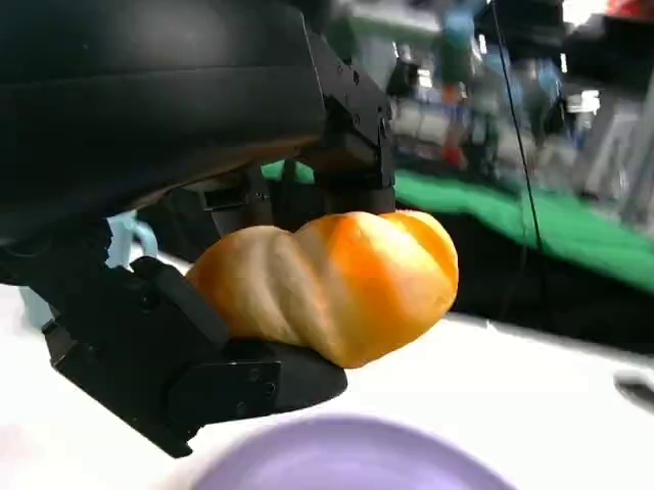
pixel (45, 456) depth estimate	8.3 inches
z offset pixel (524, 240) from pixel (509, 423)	14.6 inches
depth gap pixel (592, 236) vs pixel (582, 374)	12.0 inches
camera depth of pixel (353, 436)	9.5 inches
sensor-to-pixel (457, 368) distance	15.6 inches
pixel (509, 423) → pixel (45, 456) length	12.8 inches
